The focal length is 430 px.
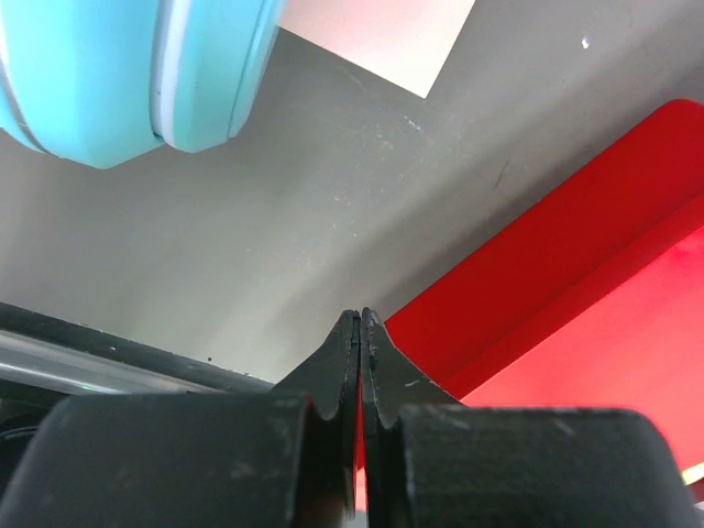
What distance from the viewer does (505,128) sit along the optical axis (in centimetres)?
18.4

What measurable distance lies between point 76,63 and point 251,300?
0.156 metres

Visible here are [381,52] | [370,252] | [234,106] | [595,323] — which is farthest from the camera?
[370,252]

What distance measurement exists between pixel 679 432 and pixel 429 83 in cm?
23.3

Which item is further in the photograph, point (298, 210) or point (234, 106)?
point (298, 210)

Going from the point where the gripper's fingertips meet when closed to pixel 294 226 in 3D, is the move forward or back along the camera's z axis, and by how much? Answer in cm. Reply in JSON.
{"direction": "forward", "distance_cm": 4.3}

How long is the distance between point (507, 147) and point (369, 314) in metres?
0.106

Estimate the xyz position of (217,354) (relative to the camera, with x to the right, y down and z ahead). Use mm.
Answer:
(-75, 48, 228)

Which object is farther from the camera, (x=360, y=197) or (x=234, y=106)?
(x=360, y=197)

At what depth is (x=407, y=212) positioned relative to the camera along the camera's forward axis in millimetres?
200

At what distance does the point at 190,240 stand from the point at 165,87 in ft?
0.408

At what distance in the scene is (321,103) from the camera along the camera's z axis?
163mm

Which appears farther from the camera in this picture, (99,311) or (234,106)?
(99,311)

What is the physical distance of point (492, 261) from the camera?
20.7 cm

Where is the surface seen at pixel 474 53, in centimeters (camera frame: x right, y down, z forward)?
(4.5, -8.1, 16.3)

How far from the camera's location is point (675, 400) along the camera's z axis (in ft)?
0.693

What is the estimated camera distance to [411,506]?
31mm

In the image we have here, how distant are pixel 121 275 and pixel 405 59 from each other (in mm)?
149

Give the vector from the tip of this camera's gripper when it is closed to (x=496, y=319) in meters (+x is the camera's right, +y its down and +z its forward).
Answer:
(0.059, 0.004, 0.035)

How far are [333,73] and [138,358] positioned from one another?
17.0cm

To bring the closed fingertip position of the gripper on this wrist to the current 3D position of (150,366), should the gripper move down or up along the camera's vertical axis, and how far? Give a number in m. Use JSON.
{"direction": "down", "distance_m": 0.035}

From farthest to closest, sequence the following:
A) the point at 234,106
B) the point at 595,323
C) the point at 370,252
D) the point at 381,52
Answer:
the point at 370,252 > the point at 595,323 > the point at 381,52 > the point at 234,106

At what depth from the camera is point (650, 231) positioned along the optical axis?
159mm

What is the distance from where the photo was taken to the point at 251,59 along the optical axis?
0.237 feet

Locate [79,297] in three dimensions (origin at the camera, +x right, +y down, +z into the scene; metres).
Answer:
(-0.125, 0.015, 0.192)

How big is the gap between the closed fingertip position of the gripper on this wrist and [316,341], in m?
0.094

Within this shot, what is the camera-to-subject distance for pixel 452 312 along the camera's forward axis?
0.204 m
